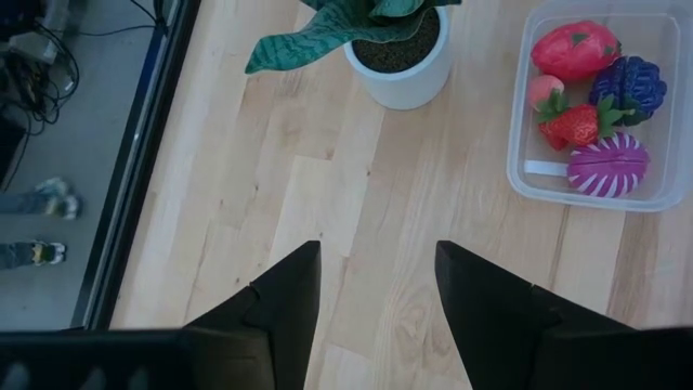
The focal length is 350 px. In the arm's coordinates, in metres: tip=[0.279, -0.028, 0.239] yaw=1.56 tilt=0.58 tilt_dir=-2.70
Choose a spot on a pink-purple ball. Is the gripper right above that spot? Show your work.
Pink-purple ball: pixel (606, 167)
Going straight down, the gripper lands at: (429, 257)
Error right in the picture ≈ 0.144 m
Error up in the picture ≈ 0.071 m
Picture right, in the arm's axes = (cos(yaw), sin(yaw)) = (cos(1.56), sin(1.56)) = (0.011, 1.000)
Picture up, in the arm's axes = (-sin(yaw), cos(yaw)) = (-1.000, 0.011)
Move = error right × picture right + error up × picture up = 0.144 × (0.011, 1.000) + 0.071 × (-1.000, 0.011) = (-0.069, 0.145) m
Goal = tip + move = (0.279, -0.028) + (-0.069, 0.145) = (0.210, 0.117) m
Distance to move = √((-0.069)² + 0.145²) = 0.161 m
Lined up (within 0.02 m)? 0.161 ≥ 0.02, so no
